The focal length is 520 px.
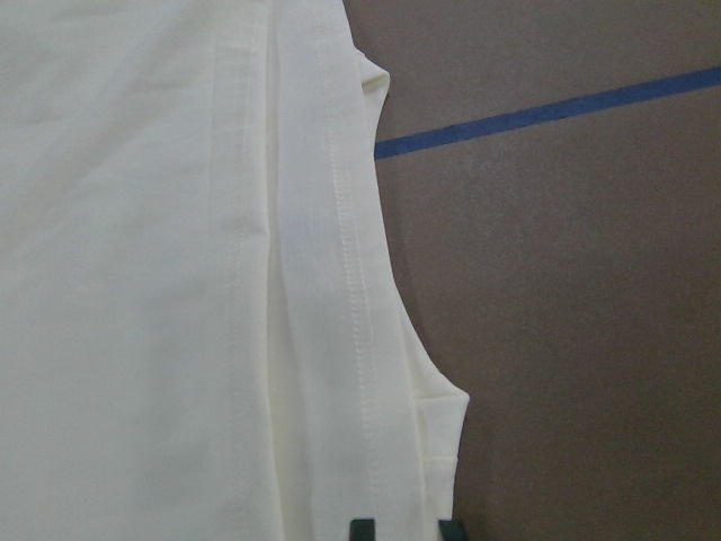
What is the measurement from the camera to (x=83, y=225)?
0.252 meters

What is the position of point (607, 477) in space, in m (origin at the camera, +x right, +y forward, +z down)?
(0.083, 0.175, 0.070)

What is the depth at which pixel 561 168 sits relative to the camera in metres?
0.232

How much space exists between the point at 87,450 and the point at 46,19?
11.31 inches

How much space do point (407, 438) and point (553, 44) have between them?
21.0 cm

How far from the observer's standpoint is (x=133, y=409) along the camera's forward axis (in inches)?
8.11

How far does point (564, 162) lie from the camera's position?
0.233 metres

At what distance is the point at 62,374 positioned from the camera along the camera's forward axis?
217 millimetres

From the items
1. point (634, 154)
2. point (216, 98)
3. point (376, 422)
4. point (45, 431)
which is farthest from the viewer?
point (216, 98)

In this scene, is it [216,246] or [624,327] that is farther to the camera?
[216,246]

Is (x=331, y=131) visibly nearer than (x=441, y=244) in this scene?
No

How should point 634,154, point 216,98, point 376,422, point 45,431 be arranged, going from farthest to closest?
point 216,98 > point 634,154 > point 45,431 > point 376,422

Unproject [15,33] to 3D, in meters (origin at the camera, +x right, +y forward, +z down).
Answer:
(-0.225, 0.336, -0.153)

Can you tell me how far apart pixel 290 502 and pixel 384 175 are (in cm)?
14.4

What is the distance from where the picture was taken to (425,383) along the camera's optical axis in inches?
7.60

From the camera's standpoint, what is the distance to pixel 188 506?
0.615 feet

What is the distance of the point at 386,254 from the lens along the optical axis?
0.719ft

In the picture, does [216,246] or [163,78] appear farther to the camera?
[163,78]

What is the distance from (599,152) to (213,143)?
185 mm

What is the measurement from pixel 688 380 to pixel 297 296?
0.149 m

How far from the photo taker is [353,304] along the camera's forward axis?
211 mm

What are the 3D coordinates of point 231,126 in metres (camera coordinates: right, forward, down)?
(-0.067, 0.268, -0.073)

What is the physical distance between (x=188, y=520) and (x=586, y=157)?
0.219 meters
